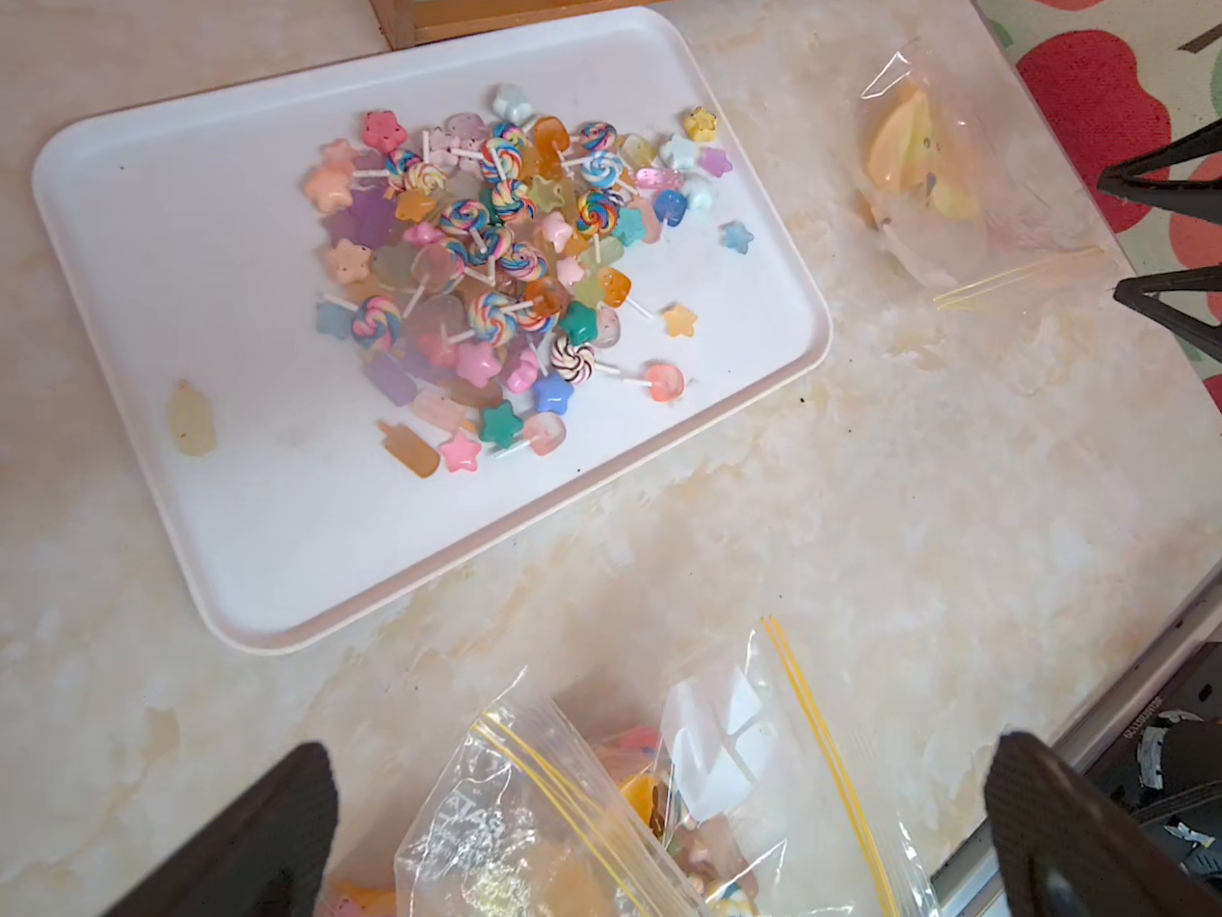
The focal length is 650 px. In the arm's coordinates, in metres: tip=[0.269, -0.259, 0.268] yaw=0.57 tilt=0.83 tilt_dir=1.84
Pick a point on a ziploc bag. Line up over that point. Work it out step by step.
Ziploc bag: at (545, 898)
Where the gripper would land: (497, 669)
Gap right in the image ~ 0.013 m
Gap up in the image ~ -0.067 m
Image right, in the arm's axes = (cos(yaw), sin(yaw)) = (cos(0.57), sin(0.57)) = (0.842, 0.540)
Image up, in the arm's axes = (-sin(yaw), cos(yaw)) = (-0.540, 0.842)
Move = gap right * image right + gap up * image up = 0.013 * (0.842, 0.540) + (-0.067) * (-0.540, 0.842) = (0.047, -0.049) m
New position = tip + move = (0.269, -0.259) + (0.047, -0.049) = (0.316, -0.308) m
Distance to move = sqrt(0.047**2 + (-0.049)**2) = 0.068 m
Lined up to begin with (within 0.02 m)? 0.068 >= 0.02, so no
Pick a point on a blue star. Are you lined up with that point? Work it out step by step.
Blue star: at (552, 391)
Where the gripper would land: (497, 669)
Gap right in the image ~ 0.019 m
Gap up in the image ~ 0.136 m
Image right, in the arm's axes = (cos(yaw), sin(yaw)) = (cos(0.57), sin(0.57)) = (0.842, 0.540)
Image up, in the arm's axes = (-sin(yaw), cos(yaw)) = (-0.540, 0.842)
Move = gap right * image right + gap up * image up = 0.019 * (0.842, 0.540) + 0.136 * (-0.540, 0.842) = (-0.057, 0.125) m
New position = tip + move = (0.269, -0.259) + (-0.057, 0.125) = (0.212, -0.134) m
Distance to move = sqrt((-0.057)**2 + 0.125**2) = 0.137 m
Lined up (within 0.02 m)? 0.137 >= 0.02, so no
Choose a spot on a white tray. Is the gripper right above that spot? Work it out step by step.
White tray: at (308, 527)
Where the gripper would land: (497, 669)
Gap right in the image ~ -0.095 m
Gap up in the image ~ 0.062 m
Image right, in the arm's axes = (cos(yaw), sin(yaw)) = (cos(0.57), sin(0.57)) = (0.842, 0.540)
Image up, in the arm's axes = (-sin(yaw), cos(yaw)) = (-0.540, 0.842)
Move = gap right * image right + gap up * image up = -0.095 * (0.842, 0.540) + 0.062 * (-0.540, 0.842) = (-0.113, 0.001) m
New position = tip + move = (0.269, -0.259) + (-0.113, 0.001) = (0.156, -0.258) m
Distance to move = sqrt((-0.113)**2 + 0.001**2) = 0.113 m
Lined up (within 0.02 m)? 0.113 >= 0.02, so no
